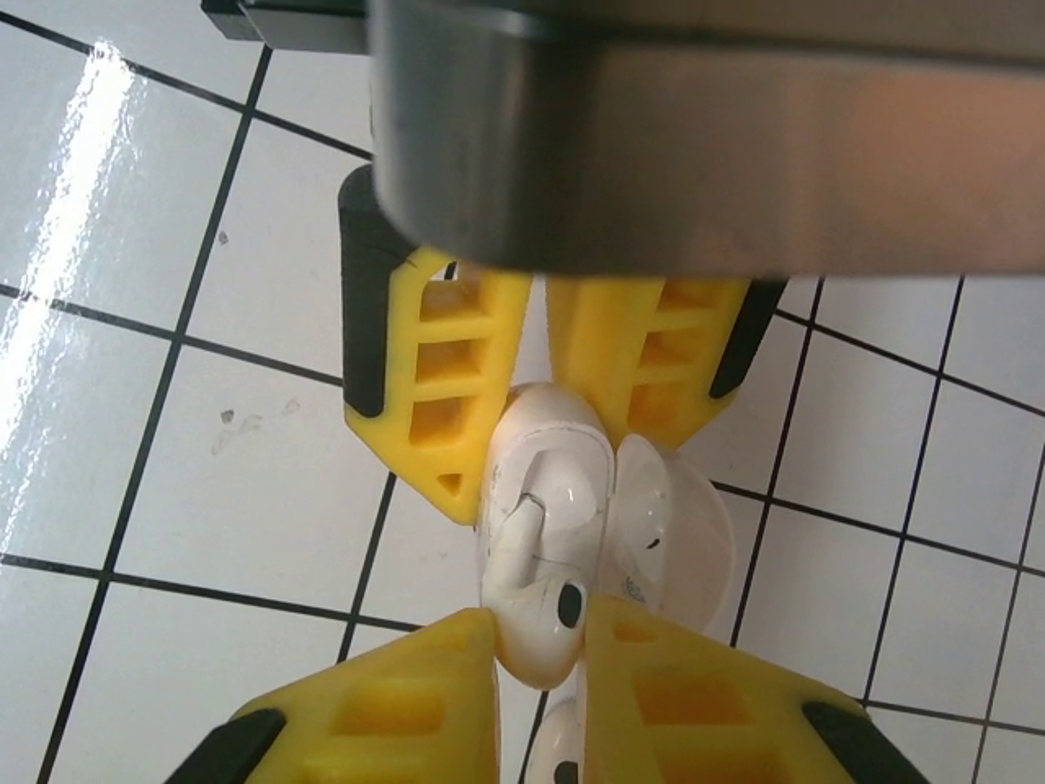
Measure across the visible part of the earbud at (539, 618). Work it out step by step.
Actual span ≈ 2.6 cm
Endpoints: (508, 517), (560, 682)
Apparent span = √((560 - 508)² + (682 - 517)²) = 173 px
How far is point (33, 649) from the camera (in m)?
0.250
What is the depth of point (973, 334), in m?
0.394
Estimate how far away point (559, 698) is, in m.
0.315
